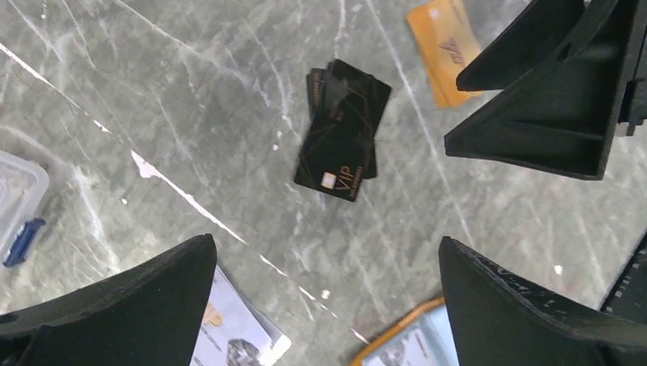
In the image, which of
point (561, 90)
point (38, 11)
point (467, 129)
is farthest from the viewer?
point (38, 11)

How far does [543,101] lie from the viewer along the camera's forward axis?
0.200m

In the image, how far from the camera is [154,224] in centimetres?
29.2

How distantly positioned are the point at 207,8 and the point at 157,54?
49mm

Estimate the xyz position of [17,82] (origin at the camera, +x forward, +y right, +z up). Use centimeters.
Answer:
(26.9, -19.2, 6.3)

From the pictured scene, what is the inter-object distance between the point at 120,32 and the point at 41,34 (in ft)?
0.149

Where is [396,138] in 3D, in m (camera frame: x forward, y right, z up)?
(0.347, 0.062, 0.037)

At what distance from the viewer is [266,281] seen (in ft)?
1.032

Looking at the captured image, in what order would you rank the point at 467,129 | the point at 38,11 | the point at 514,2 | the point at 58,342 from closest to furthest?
1. the point at 58,342
2. the point at 467,129
3. the point at 38,11
4. the point at 514,2

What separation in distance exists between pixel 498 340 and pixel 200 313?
0.300ft

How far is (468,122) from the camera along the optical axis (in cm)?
22.3

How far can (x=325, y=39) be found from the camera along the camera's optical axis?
1.080 ft

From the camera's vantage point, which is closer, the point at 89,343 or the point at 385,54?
the point at 89,343

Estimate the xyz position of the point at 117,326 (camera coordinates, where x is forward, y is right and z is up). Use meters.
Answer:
(0.086, -0.043, -0.030)

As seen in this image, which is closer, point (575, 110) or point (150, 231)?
point (575, 110)

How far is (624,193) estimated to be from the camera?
0.428 m

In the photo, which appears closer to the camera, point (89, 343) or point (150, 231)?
point (89, 343)

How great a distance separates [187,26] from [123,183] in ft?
0.389

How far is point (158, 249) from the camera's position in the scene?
0.960 feet

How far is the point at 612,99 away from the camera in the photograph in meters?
0.181

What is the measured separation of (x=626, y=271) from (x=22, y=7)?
0.584m

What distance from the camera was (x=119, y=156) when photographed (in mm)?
286

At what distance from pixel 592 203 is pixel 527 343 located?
415 mm
